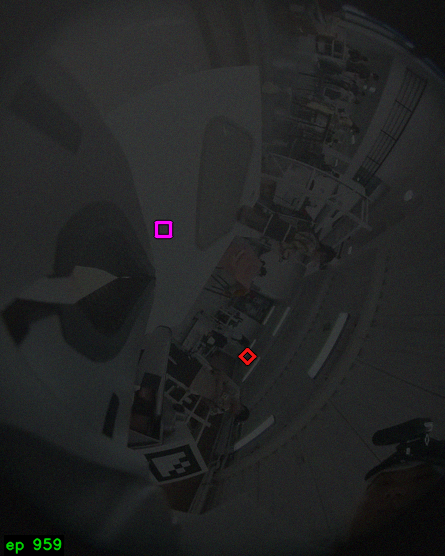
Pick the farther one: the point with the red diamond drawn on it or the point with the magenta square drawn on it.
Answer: The point with the red diamond drawn on it
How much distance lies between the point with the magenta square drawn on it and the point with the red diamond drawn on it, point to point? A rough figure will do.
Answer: 18 feet
